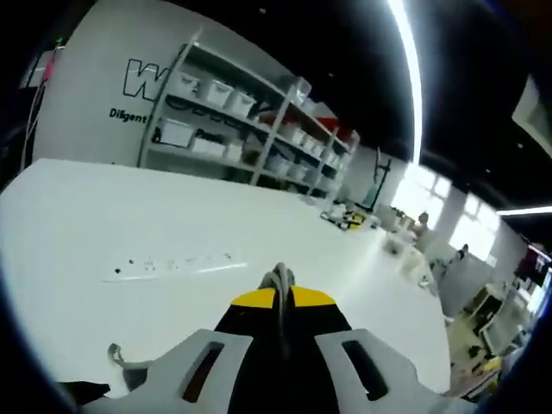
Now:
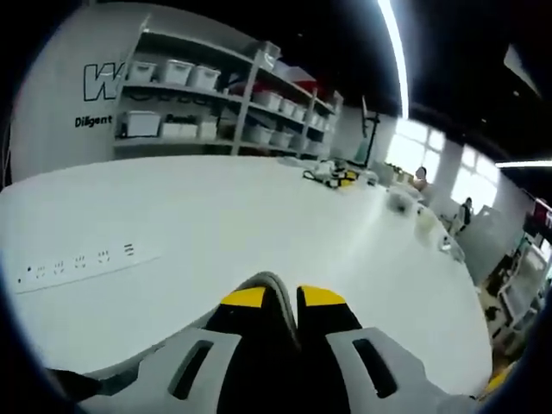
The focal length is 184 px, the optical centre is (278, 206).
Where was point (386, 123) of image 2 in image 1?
[397, 169]
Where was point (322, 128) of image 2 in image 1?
[336, 167]
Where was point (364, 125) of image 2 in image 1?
[376, 172]
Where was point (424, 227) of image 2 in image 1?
[409, 266]
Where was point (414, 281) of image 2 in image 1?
[391, 298]
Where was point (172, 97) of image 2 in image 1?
[206, 113]
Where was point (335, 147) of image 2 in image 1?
[344, 185]
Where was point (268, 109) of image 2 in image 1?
[291, 142]
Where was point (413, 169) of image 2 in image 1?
[416, 214]
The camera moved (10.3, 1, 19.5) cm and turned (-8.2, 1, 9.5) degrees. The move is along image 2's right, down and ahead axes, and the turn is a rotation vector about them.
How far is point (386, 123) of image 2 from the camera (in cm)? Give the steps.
In image 1: (397, 169)
Lens distortion: too large to triangulate
Depth ≈ 436.5 cm
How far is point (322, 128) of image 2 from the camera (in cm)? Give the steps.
In image 1: (336, 167)
Lens distortion: too large to triangulate
Depth ≈ 369.1 cm
